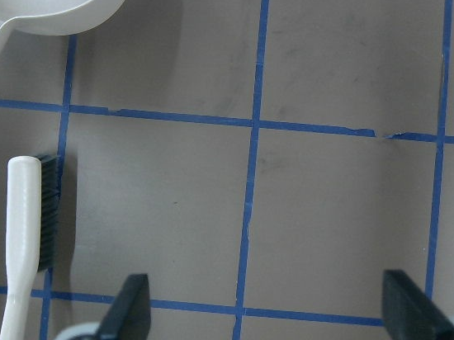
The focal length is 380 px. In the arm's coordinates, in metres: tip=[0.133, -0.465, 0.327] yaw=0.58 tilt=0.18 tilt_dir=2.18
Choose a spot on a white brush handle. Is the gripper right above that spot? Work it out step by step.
White brush handle: at (23, 204)
Where the gripper would land: (247, 209)
Error right in the image ≈ -0.257 m
Error up in the image ≈ 0.017 m
Image right, in the arm's axes = (cos(yaw), sin(yaw)) = (cos(0.58), sin(0.58)) = (0.836, 0.548)
Image up, in the arm's axes = (-sin(yaw), cos(yaw)) = (-0.548, 0.836)
Move = error right × image right + error up × image up = -0.257 × (0.836, 0.548) + 0.017 × (-0.548, 0.836) = (-0.224, -0.127) m
Target = tip + move = (0.133, -0.465) + (-0.224, -0.127) = (-0.091, -0.592) m
Distance to move = √((-0.224)² + (-0.127)²) = 0.257 m
Lined up (within 0.02 m)? 0.257 ≥ 0.02, so no
